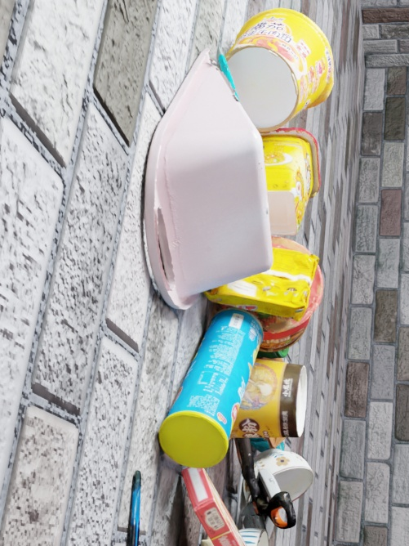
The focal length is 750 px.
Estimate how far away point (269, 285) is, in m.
0.893
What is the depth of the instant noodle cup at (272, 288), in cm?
99.7
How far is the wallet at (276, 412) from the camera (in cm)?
115.7
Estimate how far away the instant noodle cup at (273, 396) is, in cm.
97.2
